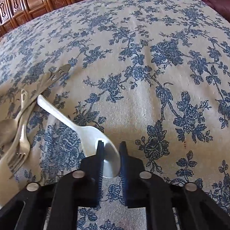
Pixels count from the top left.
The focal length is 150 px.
Query: How far is the surface at (145, 1) from me, looking through this camera? (Unit: centimetres)
Result: 33.7
Query: How far is the white plastic spoon at (90, 136) from me, looking through this camera? (Unit: centimetres)
Result: 13.9
Query: How far is the fork at (20, 152) from me, looking through this camera? (Unit: centimetres)
Result: 15.1
Query: How far is the tablecloth at (184, 67) from me, looking through this camera? (Unit: centimetres)
Result: 16.8
Query: How far is the surface at (61, 162) from me, looking through this camera? (Unit: centimetres)
Result: 13.6
Query: How far is the surface at (40, 29) from me, looking through this camera? (Unit: centimetres)
Result: 39.0
Query: How much distance separates the camera from the surface at (60, 184)? (Unit: centimetres)
Result: 7.1
Query: How far is the surface at (136, 38) from me, looking through this camera? (Unit: centimetres)
Result: 22.2
